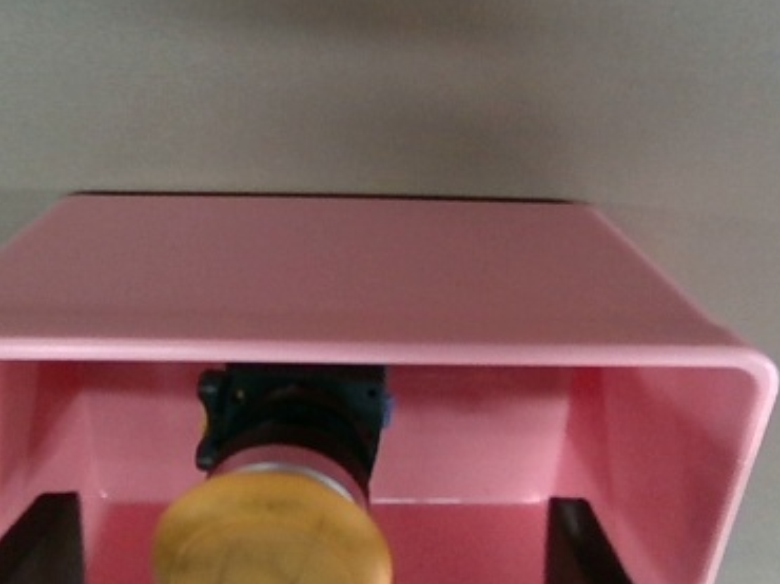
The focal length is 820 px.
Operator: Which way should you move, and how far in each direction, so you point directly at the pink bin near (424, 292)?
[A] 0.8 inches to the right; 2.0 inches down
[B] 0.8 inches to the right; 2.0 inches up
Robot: [B] 0.8 inches to the right; 2.0 inches up
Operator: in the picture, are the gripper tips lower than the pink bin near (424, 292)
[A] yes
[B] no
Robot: [A] yes
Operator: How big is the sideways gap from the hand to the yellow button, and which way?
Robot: 0.2 inches to the left
